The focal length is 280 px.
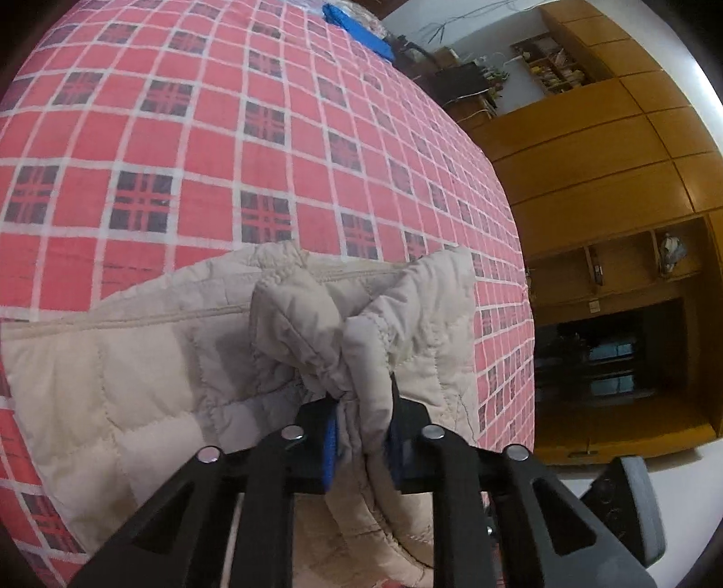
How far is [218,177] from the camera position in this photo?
15.6cm

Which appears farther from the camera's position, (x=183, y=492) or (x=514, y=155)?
(x=514, y=155)

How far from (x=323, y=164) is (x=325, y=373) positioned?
0.648 feet

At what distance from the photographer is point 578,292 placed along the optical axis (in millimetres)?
1407

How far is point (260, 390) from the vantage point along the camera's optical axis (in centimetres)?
13.6

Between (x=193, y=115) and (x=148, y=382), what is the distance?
0.611 ft

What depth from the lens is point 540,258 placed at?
4.626ft

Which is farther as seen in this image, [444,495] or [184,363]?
[184,363]

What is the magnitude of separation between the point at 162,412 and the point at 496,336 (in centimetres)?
48.6

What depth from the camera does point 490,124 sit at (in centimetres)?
151.9

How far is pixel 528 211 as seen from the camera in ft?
4.650

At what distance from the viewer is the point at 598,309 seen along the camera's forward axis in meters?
1.481

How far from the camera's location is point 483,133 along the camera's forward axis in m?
1.570

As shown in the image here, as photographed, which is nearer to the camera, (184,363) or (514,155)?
(184,363)

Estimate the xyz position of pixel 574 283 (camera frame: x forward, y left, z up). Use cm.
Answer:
(141.7, -140.3, 15.6)

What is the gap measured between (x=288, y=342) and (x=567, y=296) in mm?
1977

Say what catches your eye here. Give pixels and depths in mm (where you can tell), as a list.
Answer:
- blue cloth (356,30)
- bed (190,149): 141 mm

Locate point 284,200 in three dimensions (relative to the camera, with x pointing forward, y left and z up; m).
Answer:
(0.191, 0.057, 0.080)
